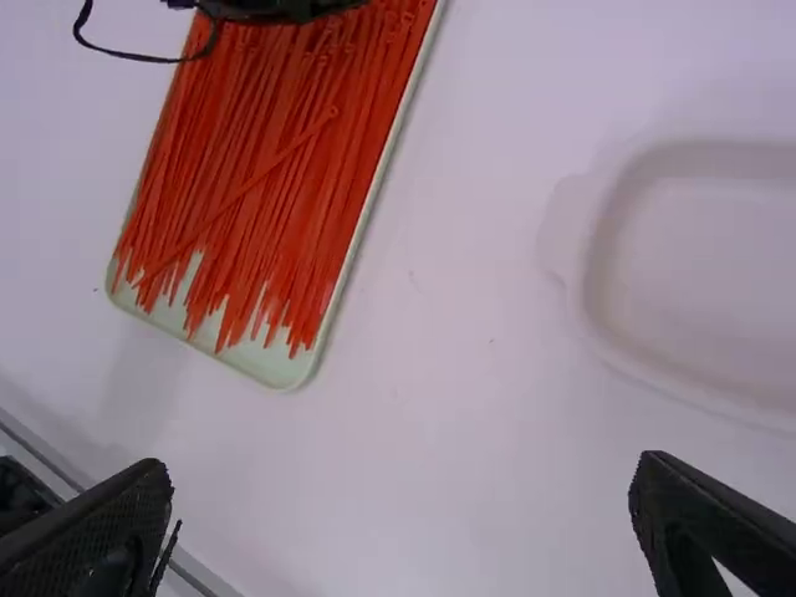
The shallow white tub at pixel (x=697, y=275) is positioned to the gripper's right.
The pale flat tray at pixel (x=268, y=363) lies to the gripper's left.
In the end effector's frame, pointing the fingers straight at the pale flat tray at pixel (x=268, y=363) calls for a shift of 11 centimeters left and 15 centimeters down.
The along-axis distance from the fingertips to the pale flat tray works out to 27 centimeters.
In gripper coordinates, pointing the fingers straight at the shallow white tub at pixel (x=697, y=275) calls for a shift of 17 centimeters right and 4 centimeters down.
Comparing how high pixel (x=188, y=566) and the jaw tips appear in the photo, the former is lower.
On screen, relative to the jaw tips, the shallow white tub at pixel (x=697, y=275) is higher.
